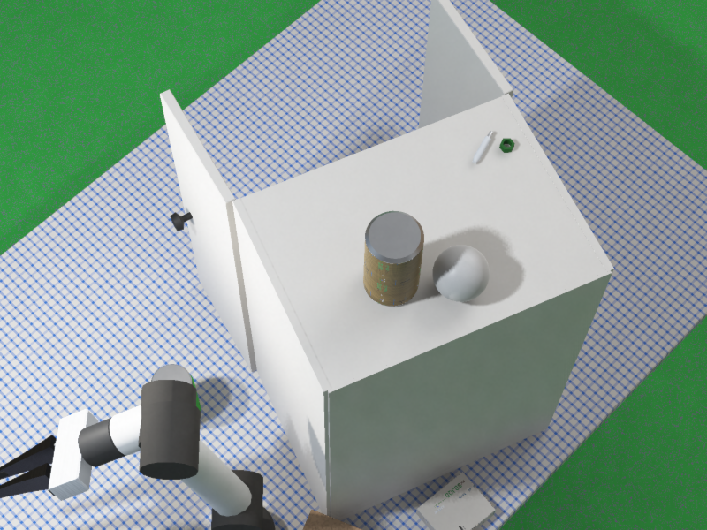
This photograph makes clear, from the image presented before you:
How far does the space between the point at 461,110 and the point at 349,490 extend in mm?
562

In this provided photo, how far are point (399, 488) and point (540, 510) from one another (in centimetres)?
84.4

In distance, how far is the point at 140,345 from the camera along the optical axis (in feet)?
7.156

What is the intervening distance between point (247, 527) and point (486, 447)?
16.18 inches

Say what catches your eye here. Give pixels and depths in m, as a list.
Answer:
- box (456,507): 2.041 m
- can (392,258): 1.492 m

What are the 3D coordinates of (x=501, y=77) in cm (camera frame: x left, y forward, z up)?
(-19.0, 174.5, 24.1)

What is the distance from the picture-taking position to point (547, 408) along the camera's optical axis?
79.67 inches

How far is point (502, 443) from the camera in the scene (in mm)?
2086

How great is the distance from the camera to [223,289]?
6.633 feet

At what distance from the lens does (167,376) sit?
2018 millimetres

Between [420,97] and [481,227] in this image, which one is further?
[420,97]

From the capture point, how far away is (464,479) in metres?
2.060

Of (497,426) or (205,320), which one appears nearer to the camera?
(497,426)

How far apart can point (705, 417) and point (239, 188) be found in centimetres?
120.7

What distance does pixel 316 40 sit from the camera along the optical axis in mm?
2447

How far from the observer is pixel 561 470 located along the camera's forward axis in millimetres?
2848

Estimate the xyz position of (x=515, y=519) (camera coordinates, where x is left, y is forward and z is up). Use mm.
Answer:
(-334, 2800, -526)

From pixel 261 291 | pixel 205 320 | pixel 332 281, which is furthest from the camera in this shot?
pixel 205 320
